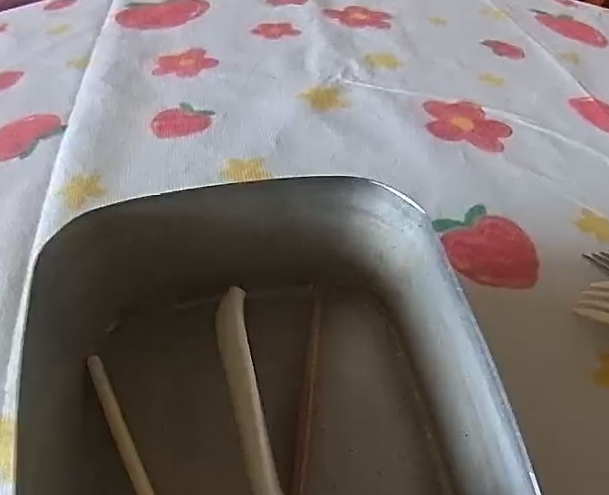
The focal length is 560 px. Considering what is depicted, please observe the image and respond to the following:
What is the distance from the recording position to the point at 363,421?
0.179 meters

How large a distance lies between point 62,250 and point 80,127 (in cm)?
17.3

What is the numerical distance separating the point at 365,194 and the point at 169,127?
0.161 metres

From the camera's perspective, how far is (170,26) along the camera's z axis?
41.5cm

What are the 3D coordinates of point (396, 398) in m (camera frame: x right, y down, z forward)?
(0.032, 0.051, 0.185)

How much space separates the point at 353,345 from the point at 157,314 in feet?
0.244

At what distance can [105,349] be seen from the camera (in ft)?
0.635

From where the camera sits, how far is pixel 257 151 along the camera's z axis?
28.7cm

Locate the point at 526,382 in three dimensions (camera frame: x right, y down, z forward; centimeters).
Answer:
(8.4, 4.7, 19.5)

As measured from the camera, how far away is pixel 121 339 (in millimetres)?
197

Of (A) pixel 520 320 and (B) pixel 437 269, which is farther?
(A) pixel 520 320

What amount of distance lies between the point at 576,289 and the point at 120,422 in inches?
7.77

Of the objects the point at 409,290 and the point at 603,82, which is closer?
the point at 409,290

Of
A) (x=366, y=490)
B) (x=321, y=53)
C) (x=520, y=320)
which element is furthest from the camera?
(x=321, y=53)

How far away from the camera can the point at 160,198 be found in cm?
17.8

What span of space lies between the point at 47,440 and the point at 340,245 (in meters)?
0.117

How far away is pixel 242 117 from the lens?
311mm

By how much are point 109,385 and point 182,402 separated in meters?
0.027

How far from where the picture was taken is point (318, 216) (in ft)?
0.625

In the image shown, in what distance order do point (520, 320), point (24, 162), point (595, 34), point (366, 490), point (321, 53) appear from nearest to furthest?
point (366, 490)
point (520, 320)
point (24, 162)
point (321, 53)
point (595, 34)

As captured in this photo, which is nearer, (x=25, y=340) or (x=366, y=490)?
(x=25, y=340)

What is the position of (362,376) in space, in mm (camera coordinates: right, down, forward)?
(21, 45, 191)

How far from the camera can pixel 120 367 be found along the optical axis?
0.189 metres
